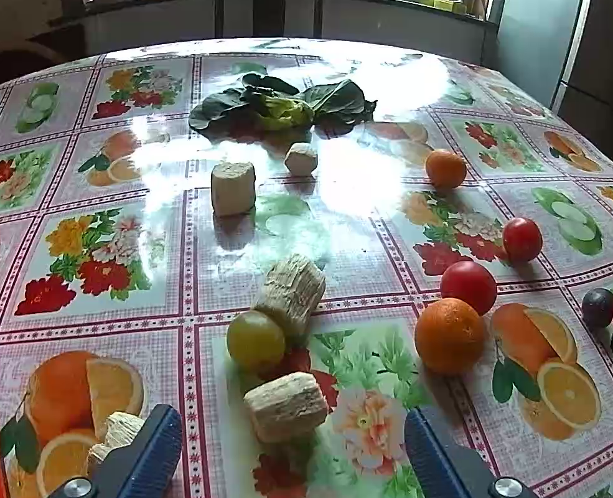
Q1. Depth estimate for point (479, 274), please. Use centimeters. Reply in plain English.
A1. I'd estimate 19.1 cm.

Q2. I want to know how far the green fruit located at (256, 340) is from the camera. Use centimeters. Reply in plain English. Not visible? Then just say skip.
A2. It's about 15.6 cm away.

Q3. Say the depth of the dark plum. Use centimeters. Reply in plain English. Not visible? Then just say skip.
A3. Roughly 19.9 cm.

